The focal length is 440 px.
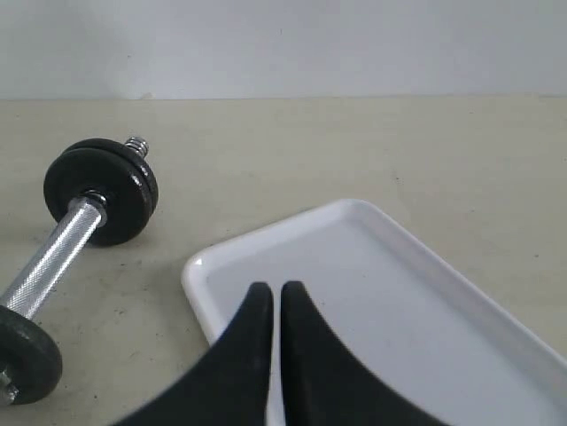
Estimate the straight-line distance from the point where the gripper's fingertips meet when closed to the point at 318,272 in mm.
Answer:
242

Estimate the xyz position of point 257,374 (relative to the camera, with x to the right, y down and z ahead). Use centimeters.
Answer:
(-0.4, 3.0, 7.3)

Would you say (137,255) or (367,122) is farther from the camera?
(367,122)

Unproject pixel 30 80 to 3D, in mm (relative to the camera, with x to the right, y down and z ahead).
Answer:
(-371, -168, 650)

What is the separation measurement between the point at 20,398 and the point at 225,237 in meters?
0.192

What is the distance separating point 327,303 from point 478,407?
116mm

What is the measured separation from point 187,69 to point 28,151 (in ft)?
0.771

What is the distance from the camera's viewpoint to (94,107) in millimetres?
643

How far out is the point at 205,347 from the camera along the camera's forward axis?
0.303m

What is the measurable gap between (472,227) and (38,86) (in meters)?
0.624

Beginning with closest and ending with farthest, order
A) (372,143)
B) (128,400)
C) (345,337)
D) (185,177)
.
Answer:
(128,400) < (345,337) < (185,177) < (372,143)

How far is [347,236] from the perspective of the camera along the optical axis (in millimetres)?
393

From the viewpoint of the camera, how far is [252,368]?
0.246ft

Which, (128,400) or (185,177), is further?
(185,177)

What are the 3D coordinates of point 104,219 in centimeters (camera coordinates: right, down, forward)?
(-14.6, 2.1, 36.0)

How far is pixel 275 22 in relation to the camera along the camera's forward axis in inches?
23.34

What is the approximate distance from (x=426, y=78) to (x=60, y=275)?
0.538 m

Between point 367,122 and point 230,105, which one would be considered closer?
point 367,122

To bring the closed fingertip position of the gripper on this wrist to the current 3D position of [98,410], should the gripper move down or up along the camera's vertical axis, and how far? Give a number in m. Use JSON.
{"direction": "down", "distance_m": 0.100}

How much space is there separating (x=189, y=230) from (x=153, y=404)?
35.0cm

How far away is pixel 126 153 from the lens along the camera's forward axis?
36.5cm

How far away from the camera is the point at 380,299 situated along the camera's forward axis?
1.094 ft

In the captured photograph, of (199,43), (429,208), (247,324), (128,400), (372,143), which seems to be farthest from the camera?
(199,43)

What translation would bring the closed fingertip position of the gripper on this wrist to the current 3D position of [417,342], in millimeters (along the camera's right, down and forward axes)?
(94, 70, 183)

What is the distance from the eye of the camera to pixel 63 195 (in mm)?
367

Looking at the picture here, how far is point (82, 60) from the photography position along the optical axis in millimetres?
631

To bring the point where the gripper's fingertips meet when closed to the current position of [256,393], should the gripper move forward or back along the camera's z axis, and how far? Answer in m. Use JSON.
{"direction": "back", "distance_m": 0.053}
